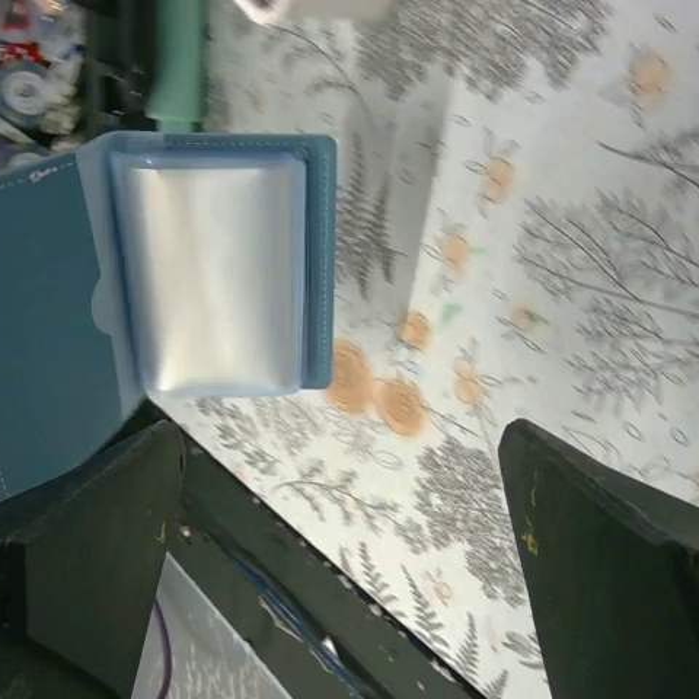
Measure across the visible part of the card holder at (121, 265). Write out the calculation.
Real size ≈ 8.6 cm
Edges: (99, 138), (184, 395)
Apparent size = √((184 - 99)² + (395 - 138)²) = 271 px
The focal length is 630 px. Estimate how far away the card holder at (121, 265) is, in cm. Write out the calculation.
Distance from the camera = focal length × real size / apparent size = 630 × 8.6 / 271 = 20.0 cm
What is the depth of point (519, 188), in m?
0.237
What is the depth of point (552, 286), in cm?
23.4
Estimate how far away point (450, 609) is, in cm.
30.2
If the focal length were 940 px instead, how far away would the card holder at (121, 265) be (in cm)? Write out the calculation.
Distance from the camera = focal length × real size / apparent size = 940 × 8.6 / 271 = 29.8 cm
